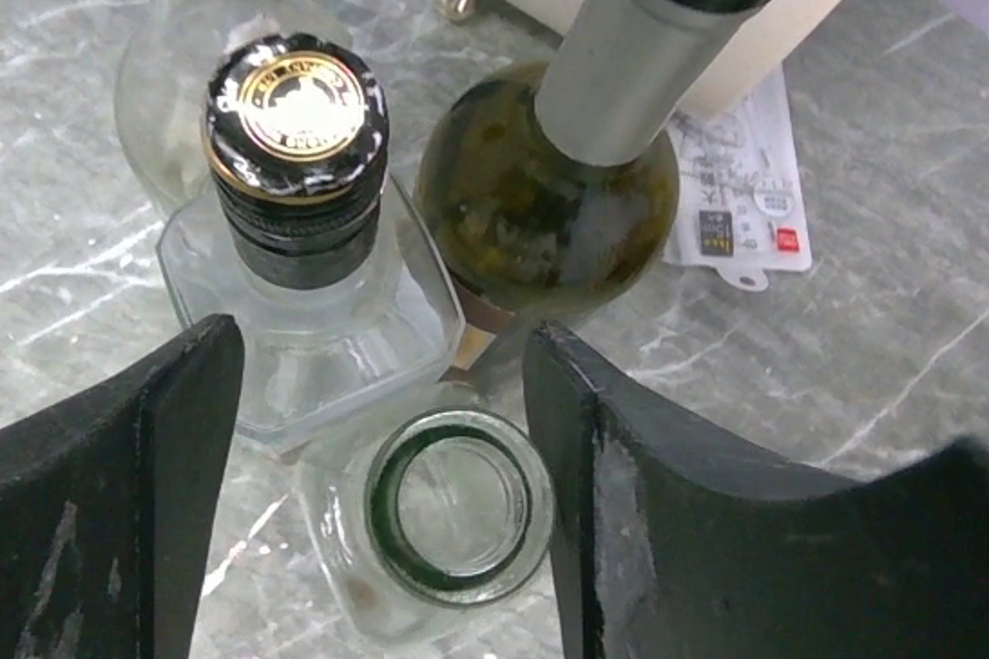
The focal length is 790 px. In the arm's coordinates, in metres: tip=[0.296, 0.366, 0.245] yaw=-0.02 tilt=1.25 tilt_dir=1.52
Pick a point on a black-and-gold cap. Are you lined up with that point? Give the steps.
Black-and-gold cap: at (297, 136)
Going straight down, the gripper lands at: (372, 385)
Gap right in the image ~ -0.015 m
Gap up in the image ~ 0.018 m
Image right, in the arm's axes = (cos(yaw), sin(yaw)) = (cos(-0.02), sin(-0.02)) = (1.000, -0.020)
Image up, in the arm's axes = (-sin(yaw), cos(yaw)) = (0.020, 1.000)
Move = gap right * image right + gap up * image up = -0.015 * (1.000, -0.020) + 0.018 * (0.020, 1.000) = (-0.015, 0.018) m
Target = tip + move = (0.296, 0.366) + (-0.015, 0.018) = (0.281, 0.384) m
Distance to move = sqrt((-0.015)**2 + 0.018**2) = 0.023 m
Lined up (within 0.02 m)? 0.023 >= 0.02, so no
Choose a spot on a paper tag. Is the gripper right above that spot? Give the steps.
Paper tag: at (736, 200)
Going straight down, the gripper lands at: (372, 385)
Gap right in the image ~ 0.203 m
Gap up in the image ~ 0.142 m
Image right, in the arm's axes = (cos(yaw), sin(yaw)) = (cos(-0.02), sin(-0.02)) = (1.000, -0.020)
Image up, in the arm's axes = (-sin(yaw), cos(yaw)) = (0.020, 1.000)
Move = gap right * image right + gap up * image up = 0.203 * (1.000, -0.020) + 0.142 * (0.020, 1.000) = (0.206, 0.138) m
Target = tip + move = (0.296, 0.366) + (0.206, 0.138) = (0.502, 0.504) m
Distance to move = sqrt(0.206**2 + 0.138**2) = 0.248 m
Lined up (within 0.02 m)? 0.248 >= 0.02, so no
